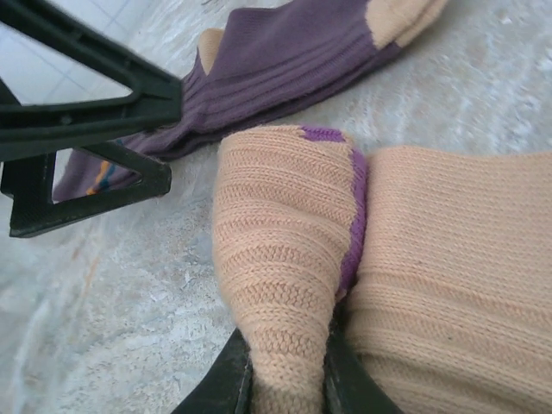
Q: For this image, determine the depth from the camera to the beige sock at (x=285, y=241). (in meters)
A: 0.08 meters or so.
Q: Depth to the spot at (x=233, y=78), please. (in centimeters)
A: It's roughly 20 centimeters from the lens.
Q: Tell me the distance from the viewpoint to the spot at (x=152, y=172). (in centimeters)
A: 19 centimeters, roughly.
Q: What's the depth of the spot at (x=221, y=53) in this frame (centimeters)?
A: The camera is 22 centimeters from the spot at (x=221, y=53).
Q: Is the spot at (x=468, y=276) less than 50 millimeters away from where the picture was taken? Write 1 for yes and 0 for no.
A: 0
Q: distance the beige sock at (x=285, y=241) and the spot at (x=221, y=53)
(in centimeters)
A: My estimate is 17 centimeters.
